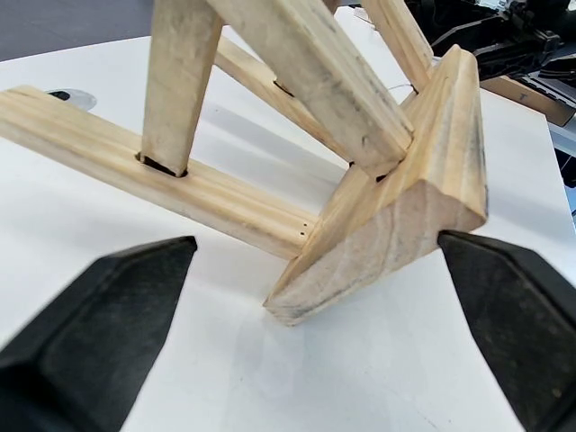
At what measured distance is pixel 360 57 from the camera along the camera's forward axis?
10.3 centimetres

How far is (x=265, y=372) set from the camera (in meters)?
0.161

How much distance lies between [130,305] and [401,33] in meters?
0.257

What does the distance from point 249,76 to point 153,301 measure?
0.240 m

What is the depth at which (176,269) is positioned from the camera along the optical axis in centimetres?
8.7

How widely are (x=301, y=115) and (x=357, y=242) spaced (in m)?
0.195

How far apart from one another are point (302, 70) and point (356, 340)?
0.536ft

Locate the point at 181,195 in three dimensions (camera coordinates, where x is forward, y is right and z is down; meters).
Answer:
(0.140, -0.063, -0.018)

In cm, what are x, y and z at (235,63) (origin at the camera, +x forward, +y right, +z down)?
(25.0, -6.3, -15.3)

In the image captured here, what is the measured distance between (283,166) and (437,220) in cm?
23.4

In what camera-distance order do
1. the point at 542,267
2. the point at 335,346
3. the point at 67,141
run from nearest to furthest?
the point at 542,267, the point at 67,141, the point at 335,346

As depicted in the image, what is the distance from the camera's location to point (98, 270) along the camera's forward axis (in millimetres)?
61

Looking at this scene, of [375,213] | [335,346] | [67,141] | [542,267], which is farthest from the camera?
[335,346]

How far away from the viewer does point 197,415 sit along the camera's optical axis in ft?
0.459

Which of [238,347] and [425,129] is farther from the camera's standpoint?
[238,347]

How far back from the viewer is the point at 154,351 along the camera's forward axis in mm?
74

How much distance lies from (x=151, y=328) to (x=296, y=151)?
283 mm

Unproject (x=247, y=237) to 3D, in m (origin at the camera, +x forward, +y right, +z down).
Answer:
(0.152, -0.032, 0.004)

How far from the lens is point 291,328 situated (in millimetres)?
181

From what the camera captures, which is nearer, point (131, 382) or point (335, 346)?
point (131, 382)

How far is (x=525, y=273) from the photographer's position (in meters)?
0.060

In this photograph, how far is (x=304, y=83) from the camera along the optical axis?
0.098 meters
